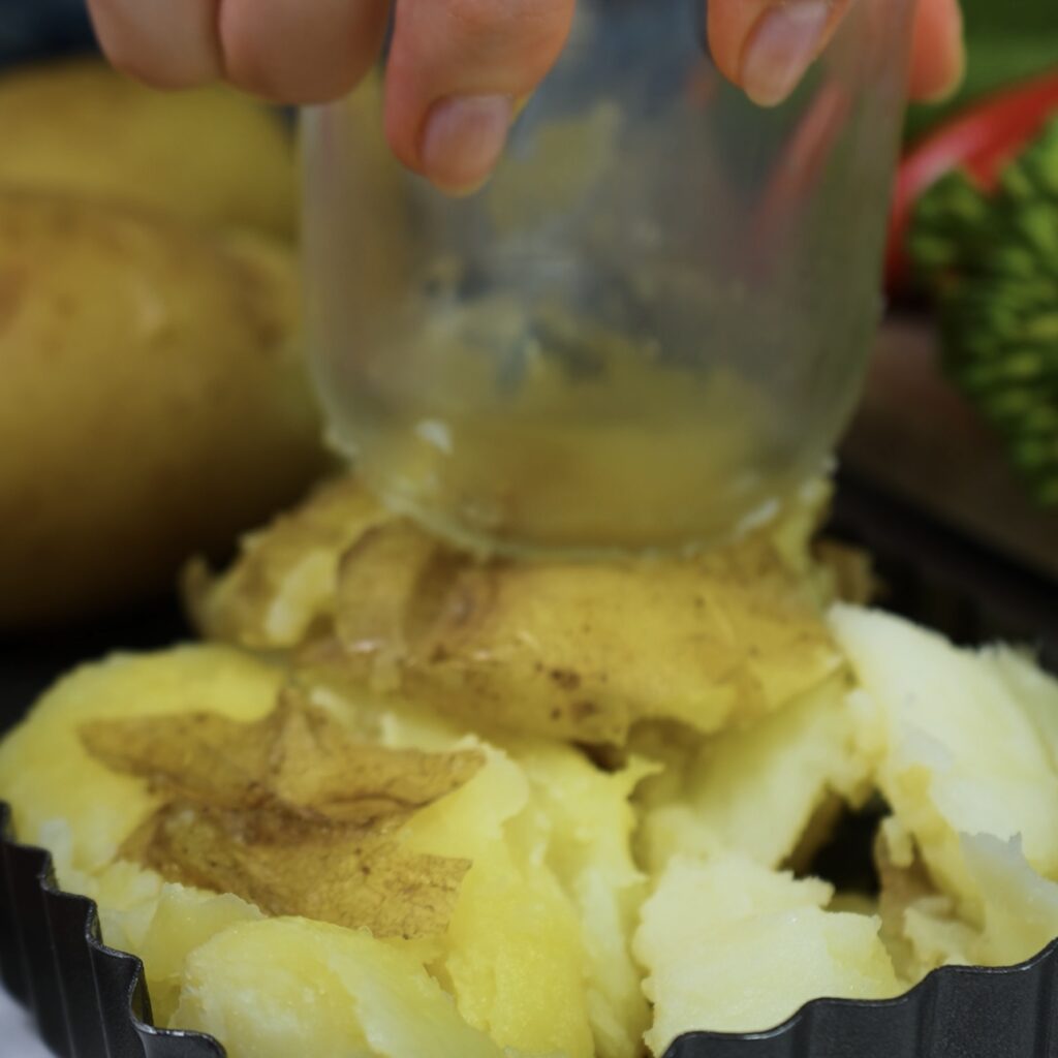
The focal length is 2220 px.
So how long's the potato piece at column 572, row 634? Approximately 6.3 centimetres.
